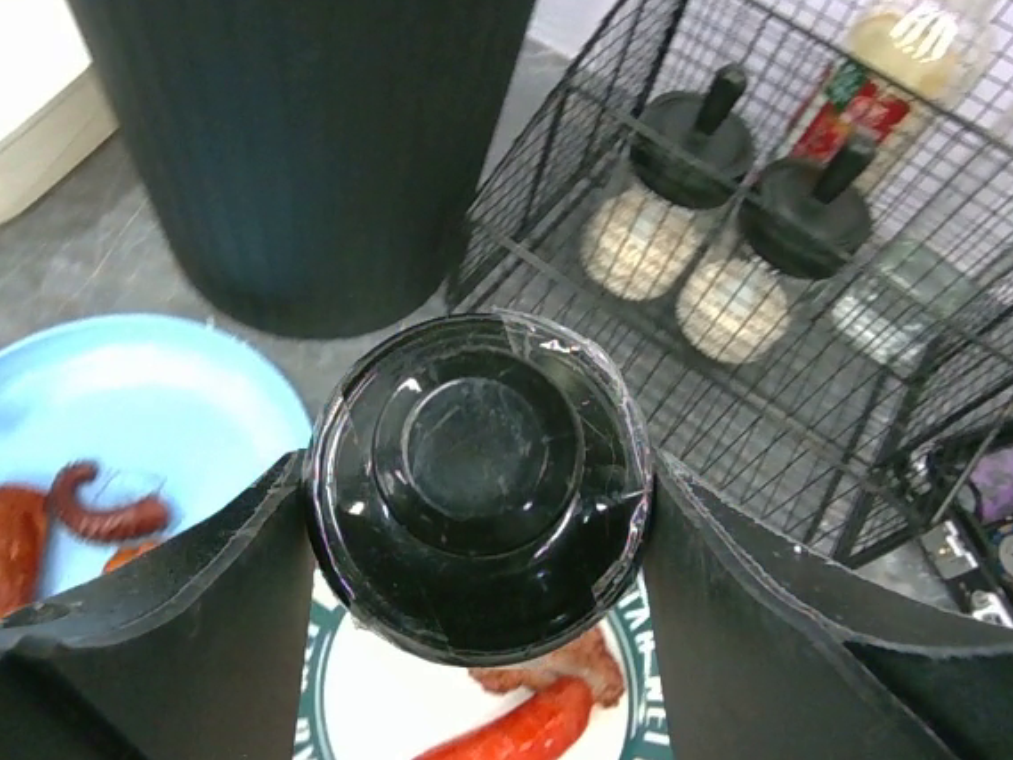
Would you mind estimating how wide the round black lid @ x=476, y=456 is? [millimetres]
54 mm
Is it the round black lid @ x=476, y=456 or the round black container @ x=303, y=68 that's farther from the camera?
The round black container
